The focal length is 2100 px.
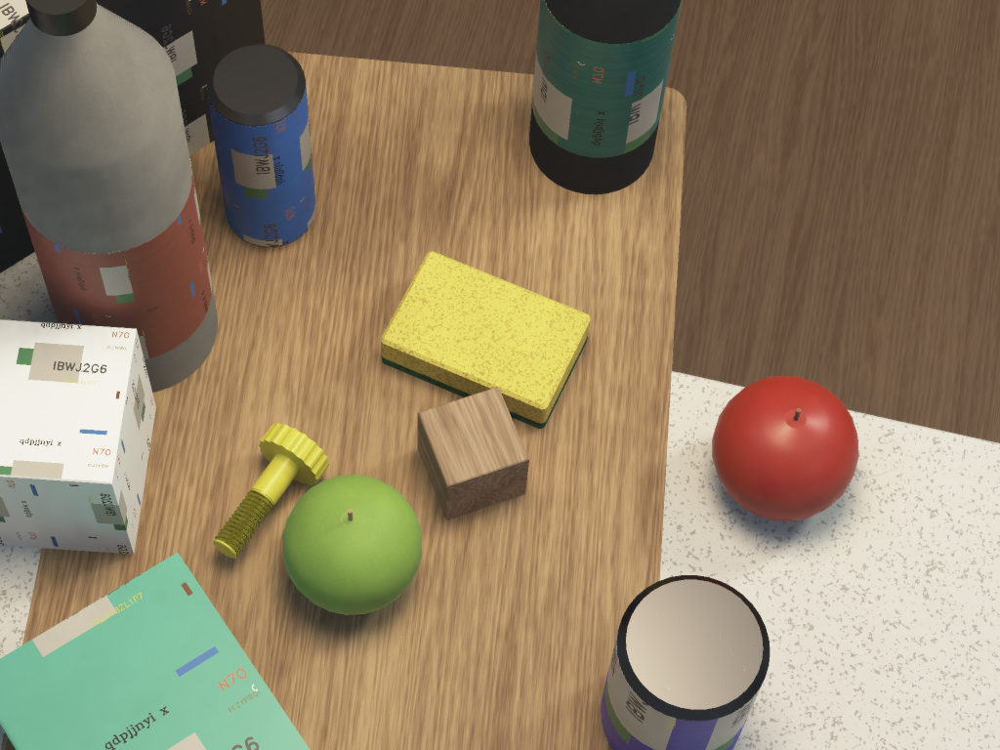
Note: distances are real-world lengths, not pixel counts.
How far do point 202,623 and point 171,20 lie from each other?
32.6cm

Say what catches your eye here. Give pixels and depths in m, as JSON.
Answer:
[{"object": "bolt", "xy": [272, 483], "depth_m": 1.129}, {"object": "bottle", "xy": [108, 182], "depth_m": 0.989}]

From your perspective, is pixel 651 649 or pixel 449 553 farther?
pixel 449 553

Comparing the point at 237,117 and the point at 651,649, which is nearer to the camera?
the point at 651,649

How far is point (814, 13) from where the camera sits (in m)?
2.174

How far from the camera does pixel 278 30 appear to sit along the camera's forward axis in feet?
7.021

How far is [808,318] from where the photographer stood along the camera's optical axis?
2007 mm

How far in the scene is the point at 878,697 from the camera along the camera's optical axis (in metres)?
1.114

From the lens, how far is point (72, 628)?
1091 mm

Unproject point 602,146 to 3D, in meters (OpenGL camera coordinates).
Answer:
(0.059, 0.131, -1.206)

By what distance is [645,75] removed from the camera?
1.154 metres

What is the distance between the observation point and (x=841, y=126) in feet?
6.922

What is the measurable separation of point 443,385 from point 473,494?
80 millimetres

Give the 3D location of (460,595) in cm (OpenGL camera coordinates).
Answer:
(-2.1, -11.9, -113.2)

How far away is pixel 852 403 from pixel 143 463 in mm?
975

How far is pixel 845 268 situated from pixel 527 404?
0.940 meters

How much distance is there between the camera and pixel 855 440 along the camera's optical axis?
1.124 meters

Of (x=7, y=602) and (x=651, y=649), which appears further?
(x=7, y=602)
